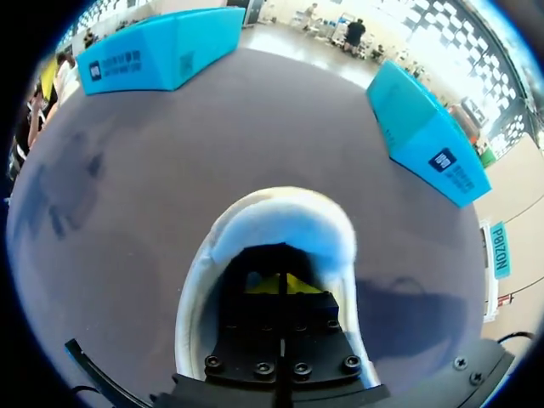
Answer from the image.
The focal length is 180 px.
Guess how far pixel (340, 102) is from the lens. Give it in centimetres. roughly 32.4 cm
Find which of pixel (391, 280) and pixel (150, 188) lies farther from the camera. pixel (391, 280)
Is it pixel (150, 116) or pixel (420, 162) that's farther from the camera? pixel (420, 162)
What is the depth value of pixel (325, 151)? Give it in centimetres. roughly 23.7 cm
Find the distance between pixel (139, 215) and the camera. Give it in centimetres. roughly 13.5 cm
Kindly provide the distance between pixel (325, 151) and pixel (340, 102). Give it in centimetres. roughly 18.5 cm
